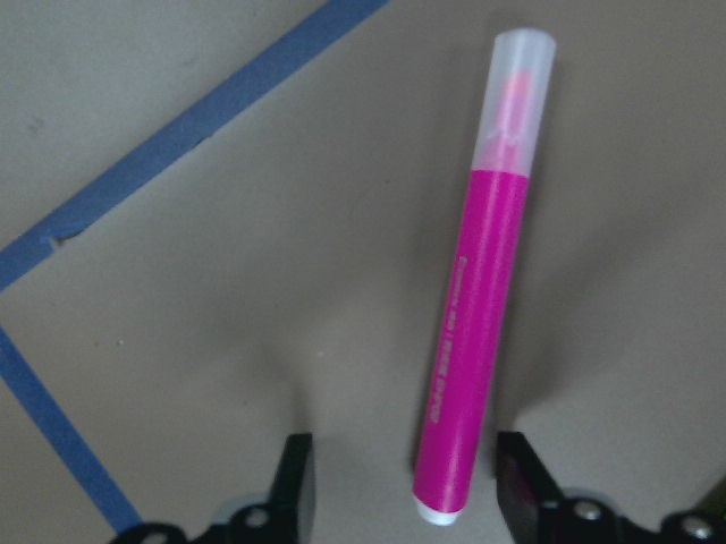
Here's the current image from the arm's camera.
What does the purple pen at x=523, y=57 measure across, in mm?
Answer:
The purple pen at x=523, y=57: about 15 mm.
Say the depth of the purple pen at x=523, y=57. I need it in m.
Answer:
It's about 0.136 m away.
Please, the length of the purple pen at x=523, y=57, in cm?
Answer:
Approximately 13.6 cm.
